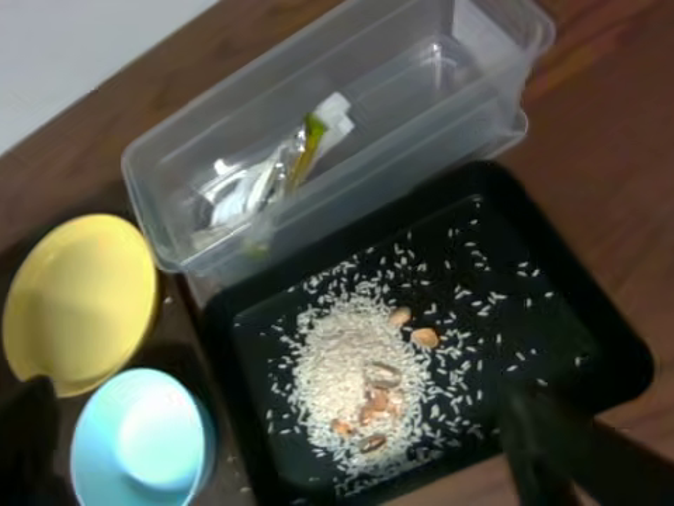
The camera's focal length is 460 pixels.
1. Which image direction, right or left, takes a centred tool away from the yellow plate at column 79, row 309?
right
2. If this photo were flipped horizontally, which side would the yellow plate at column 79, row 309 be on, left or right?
right
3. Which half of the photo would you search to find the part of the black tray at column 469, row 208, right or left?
right
